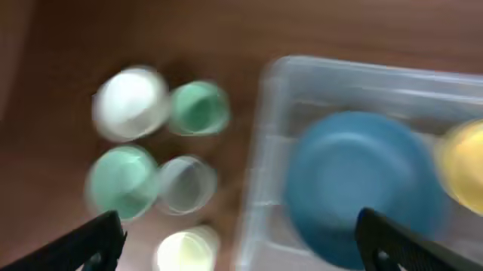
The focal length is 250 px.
the yellow bowl at pixel column 464, row 165 side relative to gripper (left/right) - Right
left or right the blue bowl at pixel column 362, row 184 - Right
camera depth of the blue bowl at pixel column 362, row 184 - 0.359 m
fingertip plane to the yellow bowl at pixel column 464, row 165 - 0.211 m
